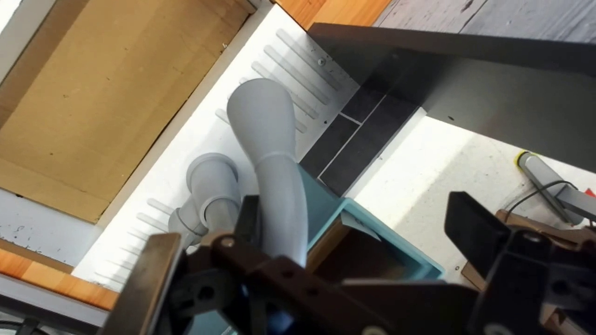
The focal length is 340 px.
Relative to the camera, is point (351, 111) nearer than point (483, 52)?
Nope.

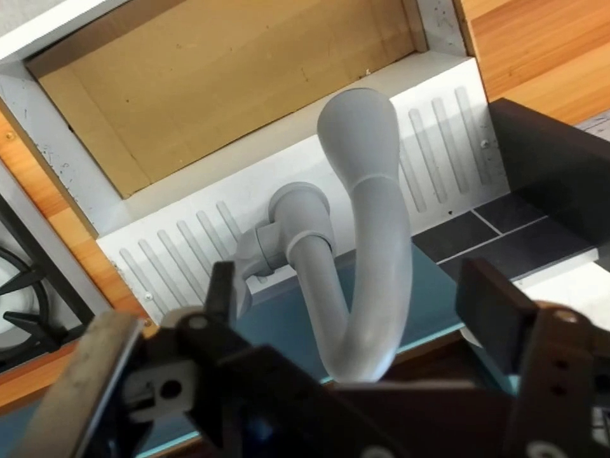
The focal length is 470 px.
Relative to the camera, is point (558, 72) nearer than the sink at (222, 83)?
Yep.

